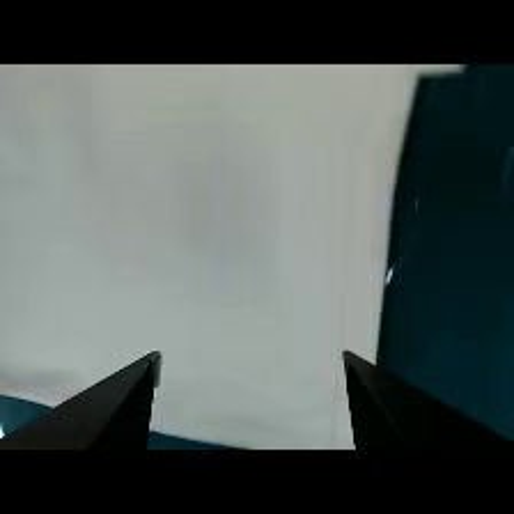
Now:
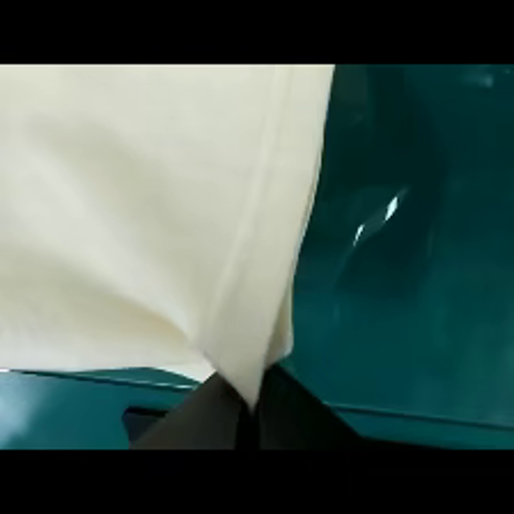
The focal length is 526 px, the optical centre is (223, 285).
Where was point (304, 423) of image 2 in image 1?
on the gripper
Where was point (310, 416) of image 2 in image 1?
on the gripper
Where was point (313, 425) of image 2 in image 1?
on the gripper
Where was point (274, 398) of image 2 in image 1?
on the gripper
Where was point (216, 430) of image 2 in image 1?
on the gripper
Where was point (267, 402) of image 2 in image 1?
on the gripper
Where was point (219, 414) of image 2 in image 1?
on the gripper
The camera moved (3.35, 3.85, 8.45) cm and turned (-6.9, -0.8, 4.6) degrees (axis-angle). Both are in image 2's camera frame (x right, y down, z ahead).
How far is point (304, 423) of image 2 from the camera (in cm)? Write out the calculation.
Match in image 1: it moves with the camera, so can't triangulate
Depth by eye ≈ 11.4 cm
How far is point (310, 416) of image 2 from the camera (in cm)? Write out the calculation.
Match in image 1: it moves with the camera, so can't triangulate
Depth by eye ≈ 11.7 cm
